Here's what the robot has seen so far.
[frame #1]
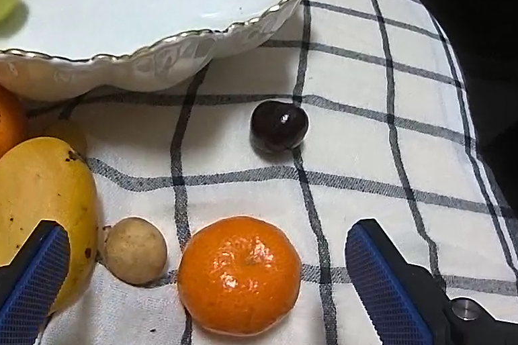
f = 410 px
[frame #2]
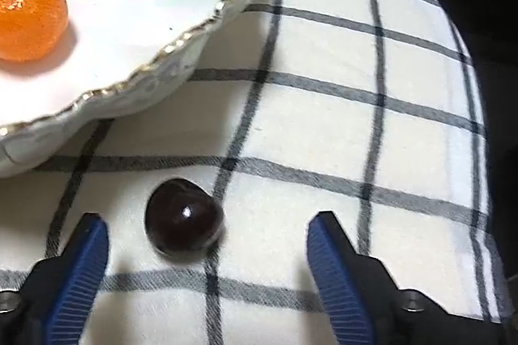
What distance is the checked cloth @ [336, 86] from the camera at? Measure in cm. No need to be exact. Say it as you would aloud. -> twenty centimetres
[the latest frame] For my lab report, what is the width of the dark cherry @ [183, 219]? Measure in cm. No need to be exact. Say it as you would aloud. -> three centimetres
